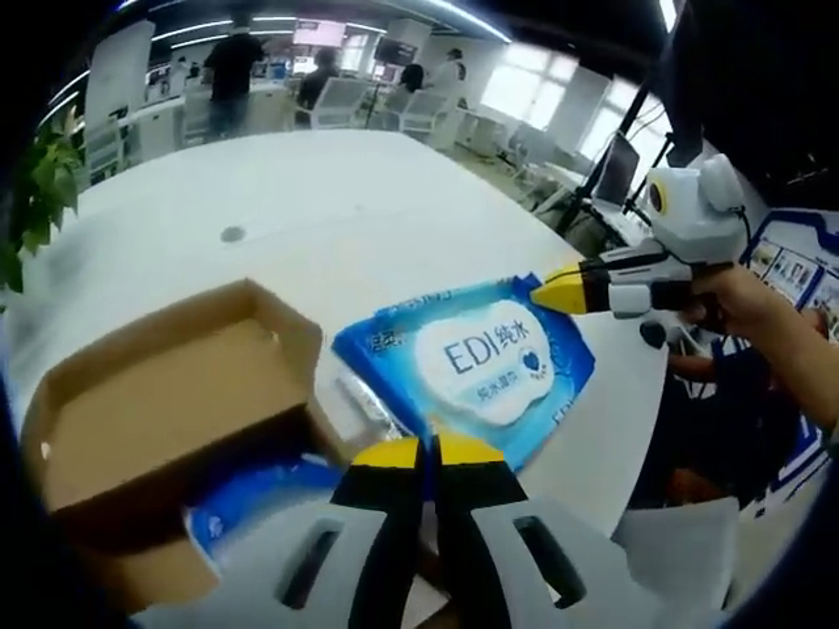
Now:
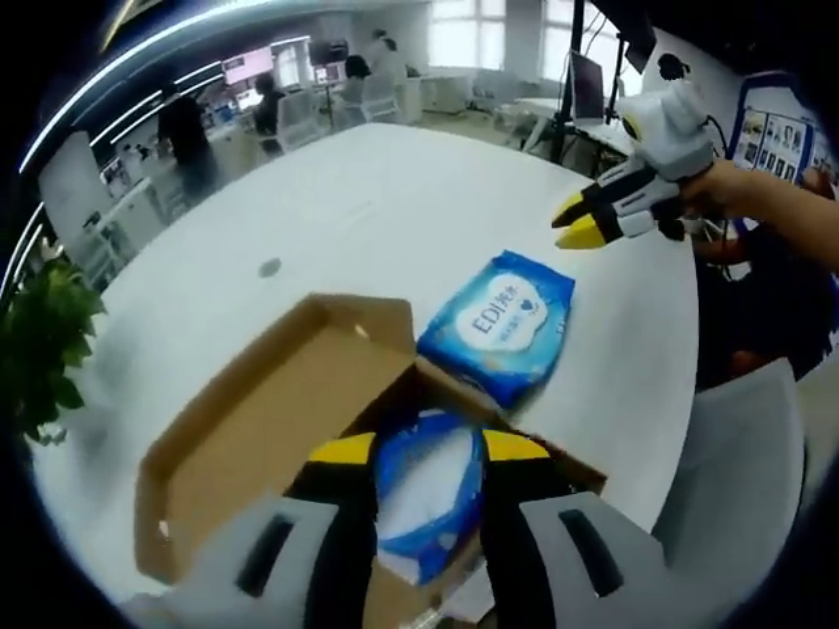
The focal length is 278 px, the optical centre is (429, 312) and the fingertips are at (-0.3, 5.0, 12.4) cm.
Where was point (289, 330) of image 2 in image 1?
[214, 305]
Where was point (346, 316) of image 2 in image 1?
[269, 317]
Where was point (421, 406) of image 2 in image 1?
[305, 449]
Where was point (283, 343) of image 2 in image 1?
[204, 318]
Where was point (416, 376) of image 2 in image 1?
[303, 418]
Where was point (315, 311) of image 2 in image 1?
[244, 297]
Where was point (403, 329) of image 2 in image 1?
[308, 359]
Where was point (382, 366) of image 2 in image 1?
[275, 390]
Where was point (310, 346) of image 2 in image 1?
[231, 330]
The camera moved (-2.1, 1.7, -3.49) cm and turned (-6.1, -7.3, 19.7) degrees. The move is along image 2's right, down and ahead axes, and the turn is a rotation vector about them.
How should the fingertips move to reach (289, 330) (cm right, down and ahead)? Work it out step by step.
Match in image 1: (214, 305)
Lens distortion: too large to triangulate
Depth ≈ 26.0 cm
Right of the camera ≈ -14.5 cm
Down from the camera ≈ 1.9 cm
From the fingertips = (right, down, depth) − fingertips = (-14.5, 1.9, 26.0) − (-0.3, 5.0, 12.4) = (-14.2, -3.1, 13.6) cm
Would the fingertips close on that exact spot? no
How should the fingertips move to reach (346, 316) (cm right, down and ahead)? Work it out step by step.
Match in image 1: (269, 317)
Lens distortion: too large to triangulate
Depth ≈ 24.5 cm
Right of the camera ≈ -7.5 cm
Down from the camera ≈ 0.4 cm
From the fingertips = (right, down, depth) − fingertips = (-7.5, 0.4, 24.5) − (-0.3, 5.0, 12.4) = (-7.2, -4.6, 12.1) cm
Would the fingertips close on that exact spot? no
